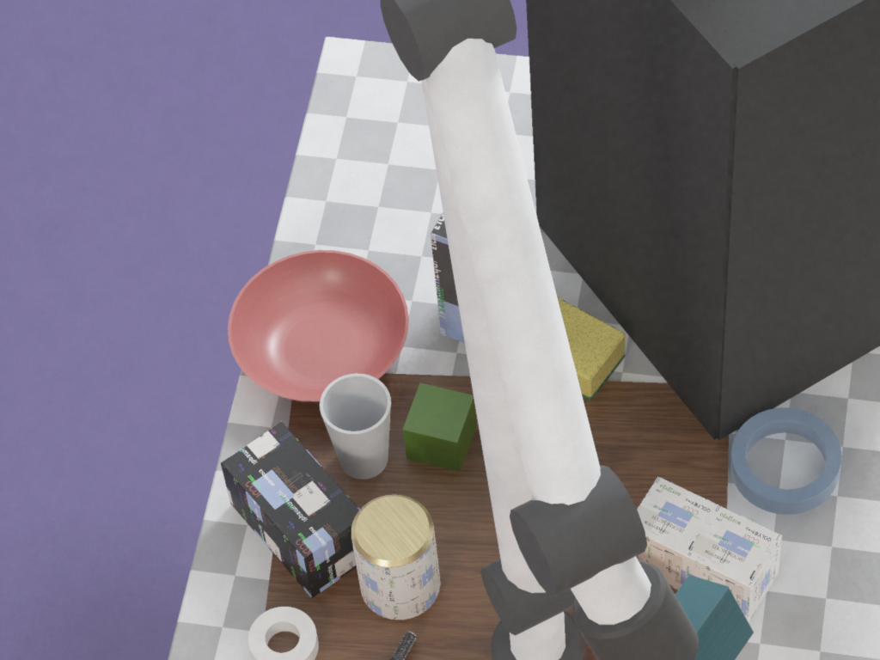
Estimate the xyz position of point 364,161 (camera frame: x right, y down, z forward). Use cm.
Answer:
(-7.7, -17.4, 281.1)

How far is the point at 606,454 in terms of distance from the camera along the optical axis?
102.36 inches

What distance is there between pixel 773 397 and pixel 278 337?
0.488 metres

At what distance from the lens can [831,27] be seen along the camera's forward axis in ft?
7.106

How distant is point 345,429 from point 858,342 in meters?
0.497

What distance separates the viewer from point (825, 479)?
254.5 cm

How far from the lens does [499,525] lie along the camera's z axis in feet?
7.437

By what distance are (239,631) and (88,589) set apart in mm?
886

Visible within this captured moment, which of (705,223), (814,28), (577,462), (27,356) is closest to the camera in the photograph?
(577,462)

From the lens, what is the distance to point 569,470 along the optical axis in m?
1.815

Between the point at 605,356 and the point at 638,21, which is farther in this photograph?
the point at 605,356

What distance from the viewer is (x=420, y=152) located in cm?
281.3

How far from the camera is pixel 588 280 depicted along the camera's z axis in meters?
2.699

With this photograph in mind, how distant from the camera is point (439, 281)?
8.554 feet

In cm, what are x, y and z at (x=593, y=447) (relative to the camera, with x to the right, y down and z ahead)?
(10.3, 7.9, 183.1)

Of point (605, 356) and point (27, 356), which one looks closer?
point (605, 356)

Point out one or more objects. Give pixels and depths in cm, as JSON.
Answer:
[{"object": "cube", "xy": [440, 427], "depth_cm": 256.4}]

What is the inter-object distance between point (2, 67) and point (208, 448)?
0.710m
